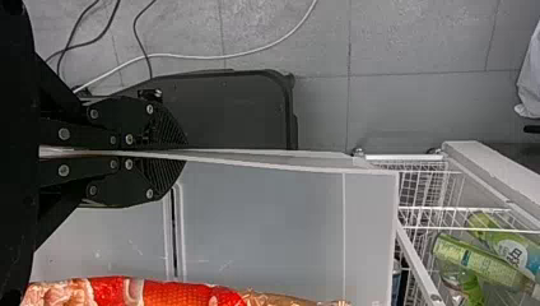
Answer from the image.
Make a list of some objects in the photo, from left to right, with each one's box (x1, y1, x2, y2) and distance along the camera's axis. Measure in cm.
- black plastic case: [117, 70, 298, 149], 65.2 cm
- green package: [433, 233, 540, 301], 52.4 cm
- green package: [438, 261, 485, 306], 56.2 cm
- green package: [466, 213, 540, 283], 49.2 cm

